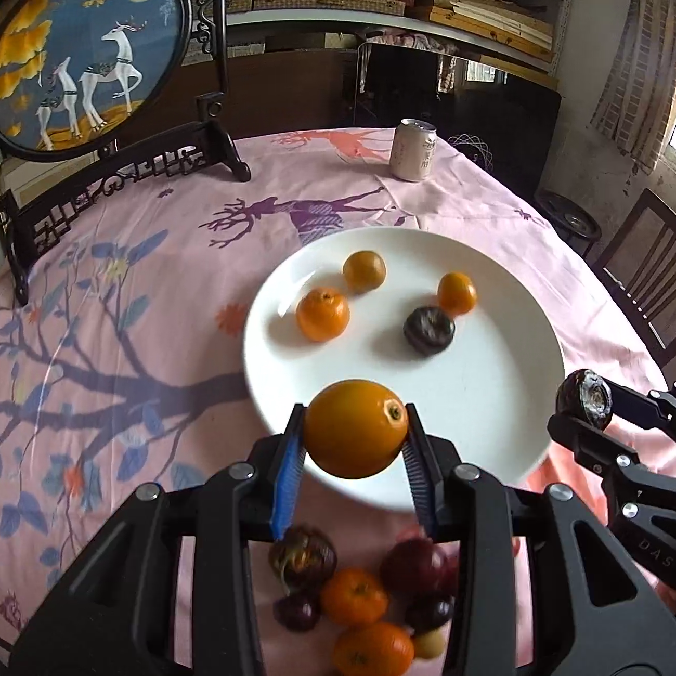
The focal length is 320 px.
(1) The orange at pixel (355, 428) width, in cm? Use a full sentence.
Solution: The orange at pixel (355, 428) is roughly 3.4 cm across.
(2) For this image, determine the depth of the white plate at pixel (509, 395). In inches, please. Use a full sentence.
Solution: The range from the camera to the white plate at pixel (509, 395) is 9.2 in.
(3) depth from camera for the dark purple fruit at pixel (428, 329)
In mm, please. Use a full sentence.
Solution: Looking through the camera, the dark purple fruit at pixel (428, 329) is about 240 mm away.
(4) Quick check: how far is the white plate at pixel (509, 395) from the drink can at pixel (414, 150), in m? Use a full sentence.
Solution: The distance separating the white plate at pixel (509, 395) and the drink can at pixel (414, 150) is roughly 0.357 m.
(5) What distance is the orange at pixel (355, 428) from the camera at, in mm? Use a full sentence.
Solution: The orange at pixel (355, 428) is at a depth of 96 mm.
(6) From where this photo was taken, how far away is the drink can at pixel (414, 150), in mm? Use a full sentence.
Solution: The z-distance from the camera to the drink can at pixel (414, 150) is 403 mm.
